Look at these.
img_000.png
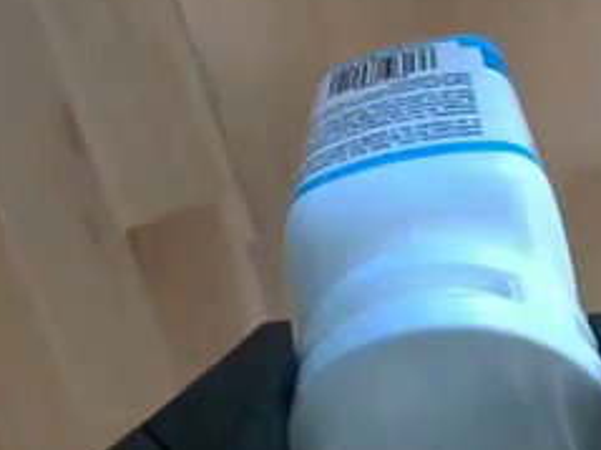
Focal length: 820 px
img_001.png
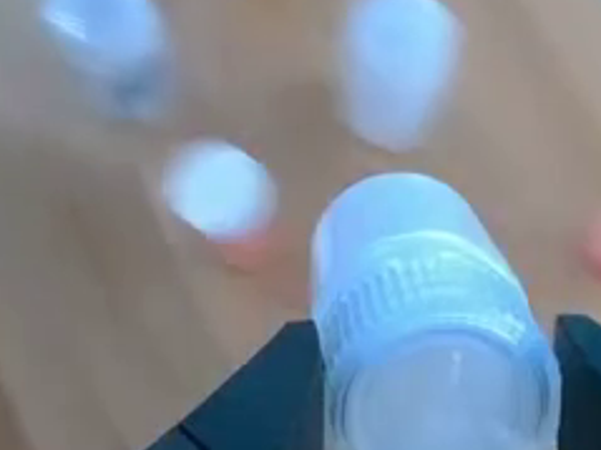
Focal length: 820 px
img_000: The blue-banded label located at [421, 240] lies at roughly 10 centimetres from the camera.
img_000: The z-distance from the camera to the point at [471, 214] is 10 centimetres.
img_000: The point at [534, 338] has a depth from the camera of 8 centimetres.
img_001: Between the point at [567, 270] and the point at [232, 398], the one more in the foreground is the point at [232, 398].
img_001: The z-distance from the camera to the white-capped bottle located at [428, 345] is 10 centimetres.
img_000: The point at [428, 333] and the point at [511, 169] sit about 3 centimetres from each other.
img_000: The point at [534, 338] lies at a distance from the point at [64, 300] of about 28 centimetres.
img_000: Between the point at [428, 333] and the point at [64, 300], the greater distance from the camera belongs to the point at [64, 300].
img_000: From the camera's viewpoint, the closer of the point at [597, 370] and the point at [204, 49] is the point at [597, 370].
